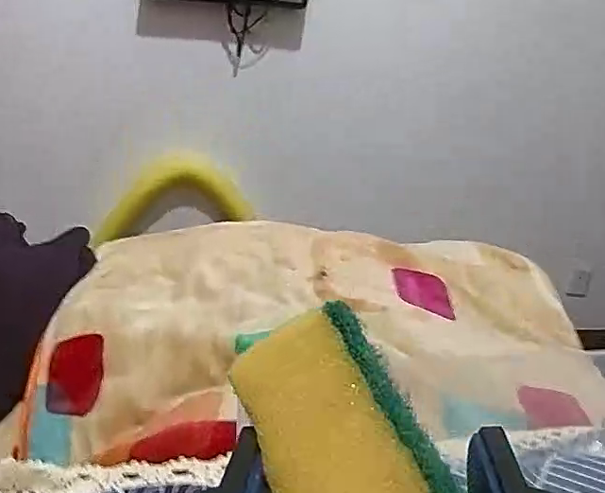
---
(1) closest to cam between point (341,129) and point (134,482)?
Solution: point (134,482)
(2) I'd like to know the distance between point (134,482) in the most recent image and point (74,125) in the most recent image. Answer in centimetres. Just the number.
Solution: 127.1
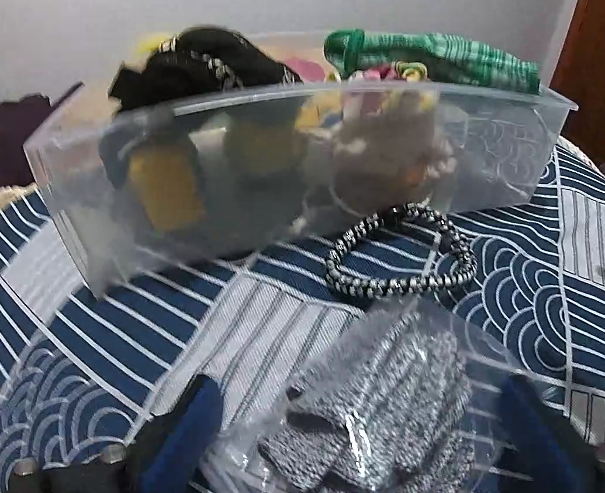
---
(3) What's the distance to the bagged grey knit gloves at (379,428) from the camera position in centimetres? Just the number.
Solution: 9.1
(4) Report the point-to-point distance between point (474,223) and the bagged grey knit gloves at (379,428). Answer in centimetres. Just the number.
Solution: 12.9
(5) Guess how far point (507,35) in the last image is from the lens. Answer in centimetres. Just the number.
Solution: 149.0
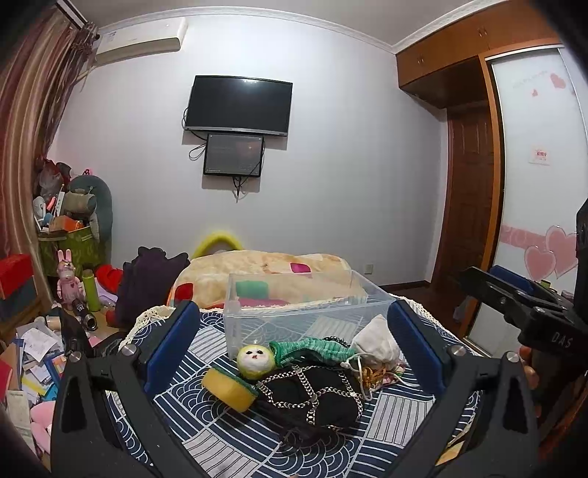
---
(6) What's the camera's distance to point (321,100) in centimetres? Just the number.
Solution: 152.9
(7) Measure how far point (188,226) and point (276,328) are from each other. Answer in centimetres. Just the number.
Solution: 142.7
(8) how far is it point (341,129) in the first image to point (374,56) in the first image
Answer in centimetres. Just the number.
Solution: 21.0
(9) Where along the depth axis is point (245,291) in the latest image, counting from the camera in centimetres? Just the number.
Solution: 41.9
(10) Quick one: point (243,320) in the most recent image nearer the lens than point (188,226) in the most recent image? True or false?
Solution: true
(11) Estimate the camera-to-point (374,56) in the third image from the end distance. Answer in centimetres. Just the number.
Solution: 144.1
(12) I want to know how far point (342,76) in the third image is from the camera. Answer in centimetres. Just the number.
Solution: 151.8
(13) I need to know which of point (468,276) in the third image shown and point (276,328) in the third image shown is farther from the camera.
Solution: point (276,328) in the third image shown
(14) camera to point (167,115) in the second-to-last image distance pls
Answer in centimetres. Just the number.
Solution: 10.8
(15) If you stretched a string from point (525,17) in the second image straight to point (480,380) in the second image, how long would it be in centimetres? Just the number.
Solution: 218.7
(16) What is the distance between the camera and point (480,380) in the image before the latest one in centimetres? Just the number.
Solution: 11.3
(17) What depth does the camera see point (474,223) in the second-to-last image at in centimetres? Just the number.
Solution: 17.6
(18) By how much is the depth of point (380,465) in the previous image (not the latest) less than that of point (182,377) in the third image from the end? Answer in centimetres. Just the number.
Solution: 46.0
